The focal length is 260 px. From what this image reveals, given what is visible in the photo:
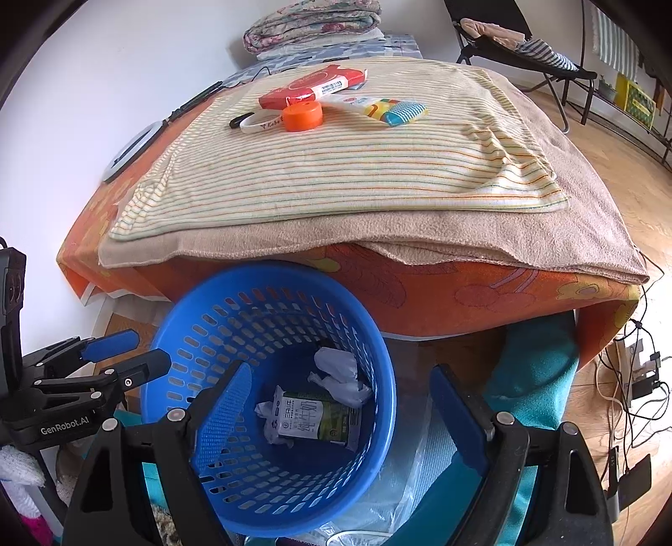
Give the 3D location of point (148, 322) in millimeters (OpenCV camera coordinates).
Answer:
(-542, 88, 588)

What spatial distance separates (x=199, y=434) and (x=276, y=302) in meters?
0.230

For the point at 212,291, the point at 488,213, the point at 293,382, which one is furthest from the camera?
the point at 293,382

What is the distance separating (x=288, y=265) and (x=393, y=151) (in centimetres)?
13.8

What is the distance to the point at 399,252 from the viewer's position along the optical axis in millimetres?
162

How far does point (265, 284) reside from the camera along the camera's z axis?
25.7 cm

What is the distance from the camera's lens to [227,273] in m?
0.239

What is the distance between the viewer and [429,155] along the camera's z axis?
0.190 meters

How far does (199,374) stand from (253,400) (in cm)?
13.8

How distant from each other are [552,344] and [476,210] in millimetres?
243

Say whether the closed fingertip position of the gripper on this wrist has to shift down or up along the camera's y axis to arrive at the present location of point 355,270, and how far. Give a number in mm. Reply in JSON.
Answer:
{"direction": "up", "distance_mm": 53}

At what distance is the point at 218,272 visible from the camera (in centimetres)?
26.0

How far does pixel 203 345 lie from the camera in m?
0.282

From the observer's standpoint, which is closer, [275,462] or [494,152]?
[494,152]

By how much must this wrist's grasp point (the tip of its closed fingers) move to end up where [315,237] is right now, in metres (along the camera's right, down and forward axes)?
(-0.017, -0.073, 0.042)

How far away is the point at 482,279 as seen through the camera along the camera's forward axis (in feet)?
0.535

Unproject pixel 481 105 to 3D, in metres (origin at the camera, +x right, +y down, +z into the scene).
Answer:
(0.186, -0.241, 0.231)

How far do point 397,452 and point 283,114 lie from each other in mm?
482

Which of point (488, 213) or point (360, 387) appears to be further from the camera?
point (360, 387)

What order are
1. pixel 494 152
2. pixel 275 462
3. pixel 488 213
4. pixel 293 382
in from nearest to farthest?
pixel 488 213, pixel 494 152, pixel 275 462, pixel 293 382

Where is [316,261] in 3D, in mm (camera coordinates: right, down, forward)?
(-17, -23, 202)

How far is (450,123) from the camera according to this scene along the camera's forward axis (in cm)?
20.8

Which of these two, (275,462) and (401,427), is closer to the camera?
(275,462)

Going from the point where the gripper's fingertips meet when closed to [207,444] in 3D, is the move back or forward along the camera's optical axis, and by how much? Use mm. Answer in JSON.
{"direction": "back", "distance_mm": 61}

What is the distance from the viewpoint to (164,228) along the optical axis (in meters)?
0.211

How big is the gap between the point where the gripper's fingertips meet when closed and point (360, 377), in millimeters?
237

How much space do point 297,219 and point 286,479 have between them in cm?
31.2
